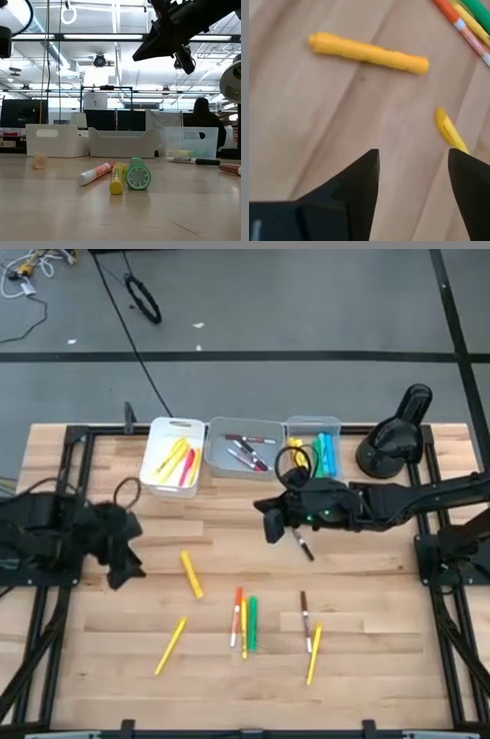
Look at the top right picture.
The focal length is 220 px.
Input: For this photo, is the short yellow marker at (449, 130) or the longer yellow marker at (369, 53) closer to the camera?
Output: The longer yellow marker.
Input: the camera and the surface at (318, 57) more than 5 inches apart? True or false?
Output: True.
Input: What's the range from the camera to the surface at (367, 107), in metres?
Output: 0.221 metres.
